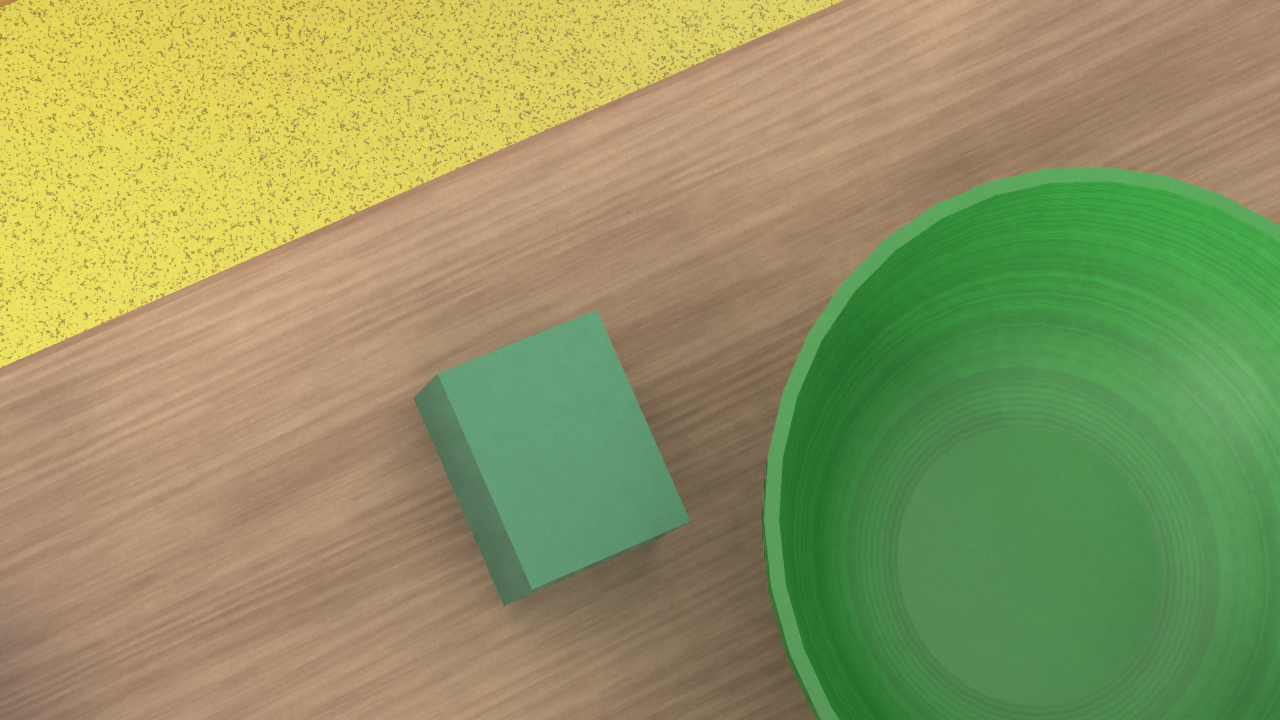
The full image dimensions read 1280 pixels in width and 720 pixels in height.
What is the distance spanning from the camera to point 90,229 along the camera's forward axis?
152.4 cm

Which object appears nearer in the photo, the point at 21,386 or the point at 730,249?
the point at 21,386

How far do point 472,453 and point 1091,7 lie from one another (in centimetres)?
18.5

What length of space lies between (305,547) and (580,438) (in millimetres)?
60

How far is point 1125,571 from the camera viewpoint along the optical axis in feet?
2.159

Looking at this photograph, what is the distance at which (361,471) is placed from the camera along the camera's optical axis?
62.3 centimetres

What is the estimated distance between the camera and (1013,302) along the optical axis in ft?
2.127

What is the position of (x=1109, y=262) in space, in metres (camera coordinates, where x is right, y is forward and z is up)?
(0.098, 0.645, 0.020)

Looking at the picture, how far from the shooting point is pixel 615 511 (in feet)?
1.998

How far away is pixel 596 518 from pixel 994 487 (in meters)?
0.096

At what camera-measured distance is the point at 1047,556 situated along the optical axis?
65.4 centimetres

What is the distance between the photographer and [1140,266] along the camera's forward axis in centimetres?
64.5

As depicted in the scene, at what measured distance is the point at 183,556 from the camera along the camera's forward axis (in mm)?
610

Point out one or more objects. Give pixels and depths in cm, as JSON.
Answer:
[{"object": "block", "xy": [550, 457], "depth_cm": 60.8}]

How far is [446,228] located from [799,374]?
0.289 ft

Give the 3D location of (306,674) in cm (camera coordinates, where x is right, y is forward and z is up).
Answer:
(-6.6, 61.2, -6.2)

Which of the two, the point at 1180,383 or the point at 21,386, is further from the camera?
the point at 1180,383

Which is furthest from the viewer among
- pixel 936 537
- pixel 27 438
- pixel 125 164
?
pixel 125 164
